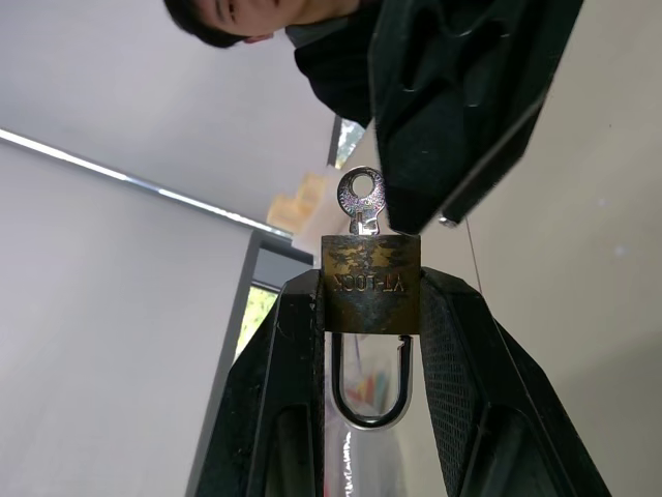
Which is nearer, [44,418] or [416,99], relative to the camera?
[416,99]

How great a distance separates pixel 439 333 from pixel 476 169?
0.03 m

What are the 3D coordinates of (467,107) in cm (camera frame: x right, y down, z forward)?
(2.2, -2.3, 6.5)

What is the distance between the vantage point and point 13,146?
862 mm

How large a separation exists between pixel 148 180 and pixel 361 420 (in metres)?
0.97

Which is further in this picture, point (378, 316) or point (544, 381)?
point (378, 316)

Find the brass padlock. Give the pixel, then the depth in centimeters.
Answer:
(369, 282), 9.3 centimeters

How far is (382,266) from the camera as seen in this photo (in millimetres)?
93

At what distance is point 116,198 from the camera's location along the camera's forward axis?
0.90m

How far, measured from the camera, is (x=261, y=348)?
71 mm

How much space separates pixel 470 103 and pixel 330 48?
80.5 cm

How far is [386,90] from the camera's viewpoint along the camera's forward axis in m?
0.07

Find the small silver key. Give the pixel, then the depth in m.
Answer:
[361,200], 0.102 m

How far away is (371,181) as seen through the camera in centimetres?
10.3

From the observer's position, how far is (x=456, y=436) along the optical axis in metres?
0.07

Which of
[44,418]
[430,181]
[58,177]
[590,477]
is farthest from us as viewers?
[58,177]

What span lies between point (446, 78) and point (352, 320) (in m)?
0.05

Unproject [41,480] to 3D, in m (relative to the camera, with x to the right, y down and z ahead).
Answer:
(-0.404, 0.322, 0.560)

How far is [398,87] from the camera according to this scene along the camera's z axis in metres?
0.07

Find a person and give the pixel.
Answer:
(260, 16)
